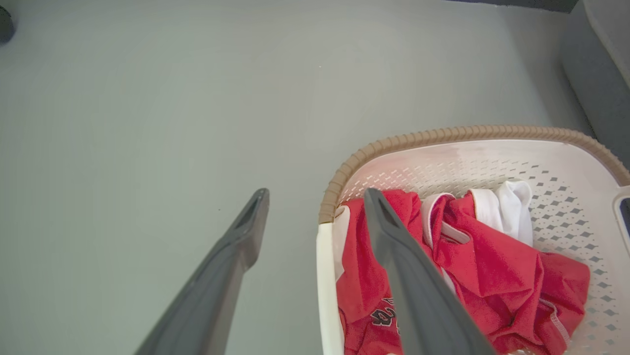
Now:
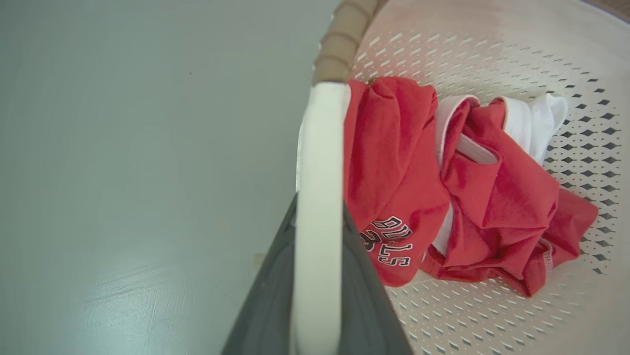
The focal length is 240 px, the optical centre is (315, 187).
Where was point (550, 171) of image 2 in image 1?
[542, 239]
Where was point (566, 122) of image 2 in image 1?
[535, 197]
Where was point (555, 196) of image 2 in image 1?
[534, 261]
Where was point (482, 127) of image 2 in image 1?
[456, 215]
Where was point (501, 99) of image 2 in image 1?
[470, 191]
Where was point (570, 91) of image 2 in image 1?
[525, 175]
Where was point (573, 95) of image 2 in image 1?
[529, 178]
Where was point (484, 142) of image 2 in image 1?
[459, 227]
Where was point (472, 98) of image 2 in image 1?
[446, 195]
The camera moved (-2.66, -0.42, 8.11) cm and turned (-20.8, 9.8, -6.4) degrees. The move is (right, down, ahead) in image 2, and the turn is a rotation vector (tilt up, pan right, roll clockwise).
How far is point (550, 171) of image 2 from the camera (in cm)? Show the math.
Same point in image 1: (542, 239)
Lens distortion: too large to triangulate
Estimated depth ≈ 22.1 cm
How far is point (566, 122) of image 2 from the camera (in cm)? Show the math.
Same point in image 1: (535, 197)
Lens distortion: too large to triangulate
Estimated depth ≈ 20.1 cm
